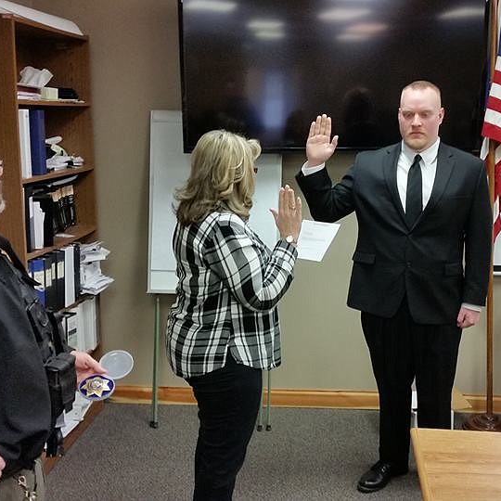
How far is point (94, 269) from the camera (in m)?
3.33
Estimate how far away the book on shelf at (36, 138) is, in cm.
280.1
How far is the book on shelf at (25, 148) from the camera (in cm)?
269.3
